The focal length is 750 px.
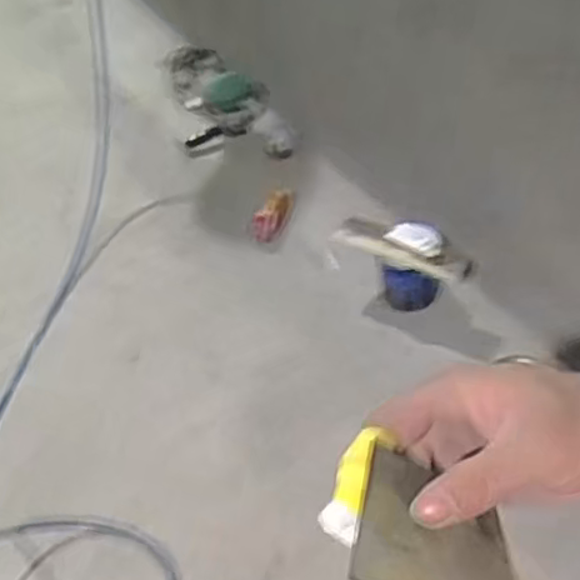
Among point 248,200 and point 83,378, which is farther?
point 248,200

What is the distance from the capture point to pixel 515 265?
1.716 meters

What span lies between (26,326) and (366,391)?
94.6 cm

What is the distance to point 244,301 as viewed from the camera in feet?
6.233

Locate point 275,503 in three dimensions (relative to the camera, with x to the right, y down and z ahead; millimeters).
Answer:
(-31, 455, 1558)

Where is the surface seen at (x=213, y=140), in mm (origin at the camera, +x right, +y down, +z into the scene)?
(-227, -433, 2395)

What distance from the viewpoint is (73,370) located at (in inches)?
67.35

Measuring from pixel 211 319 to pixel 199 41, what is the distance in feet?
4.176

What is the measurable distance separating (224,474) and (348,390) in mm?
363

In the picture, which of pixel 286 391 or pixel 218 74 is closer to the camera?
pixel 286 391

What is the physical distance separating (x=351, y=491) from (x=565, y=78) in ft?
4.145

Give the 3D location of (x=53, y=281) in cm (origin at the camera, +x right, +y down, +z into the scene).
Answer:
(-65.2, -1.1, 215.0)

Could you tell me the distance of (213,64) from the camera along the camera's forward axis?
255.3cm

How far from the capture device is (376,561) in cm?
27.6

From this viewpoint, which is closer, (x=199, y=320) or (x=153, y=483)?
(x=153, y=483)

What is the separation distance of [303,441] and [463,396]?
1.373m

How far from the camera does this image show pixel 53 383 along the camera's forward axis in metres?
1.676

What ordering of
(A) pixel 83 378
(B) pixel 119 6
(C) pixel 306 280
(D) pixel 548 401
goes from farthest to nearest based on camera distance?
1. (B) pixel 119 6
2. (C) pixel 306 280
3. (A) pixel 83 378
4. (D) pixel 548 401

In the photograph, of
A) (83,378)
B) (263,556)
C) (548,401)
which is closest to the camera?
(548,401)

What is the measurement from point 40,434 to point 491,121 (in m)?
1.137

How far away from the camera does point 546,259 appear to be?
165.9 cm

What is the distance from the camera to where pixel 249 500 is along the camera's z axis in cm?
155.6

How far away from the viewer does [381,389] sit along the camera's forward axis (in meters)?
1.687
